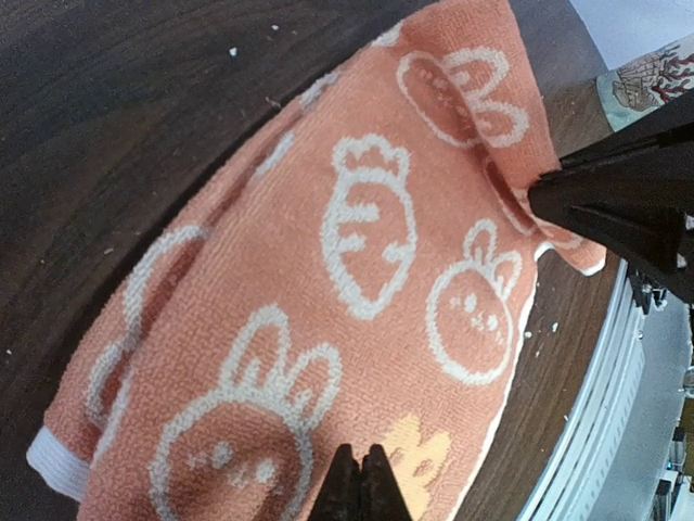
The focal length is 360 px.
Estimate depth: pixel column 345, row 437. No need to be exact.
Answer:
10 cm
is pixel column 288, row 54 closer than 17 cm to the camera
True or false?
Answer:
true
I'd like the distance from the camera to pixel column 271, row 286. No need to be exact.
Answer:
9 cm
